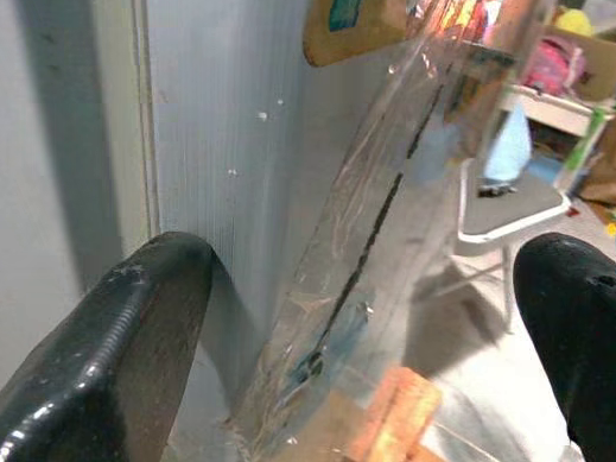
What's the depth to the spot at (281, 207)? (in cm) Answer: Looking through the camera, the spot at (281, 207) is about 9.7 cm away.
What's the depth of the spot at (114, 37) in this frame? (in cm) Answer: The spot at (114, 37) has a depth from the camera of 8.3 cm.
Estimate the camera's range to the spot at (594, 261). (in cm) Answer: From where the picture was taken, the spot at (594, 261) is about 8.0 cm away.
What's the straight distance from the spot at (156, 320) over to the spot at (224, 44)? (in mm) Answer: The direct distance between the spot at (156, 320) and the spot at (224, 44) works out to 43 mm.
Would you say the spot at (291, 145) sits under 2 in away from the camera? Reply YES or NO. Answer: NO
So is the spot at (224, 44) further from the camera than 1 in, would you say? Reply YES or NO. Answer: YES
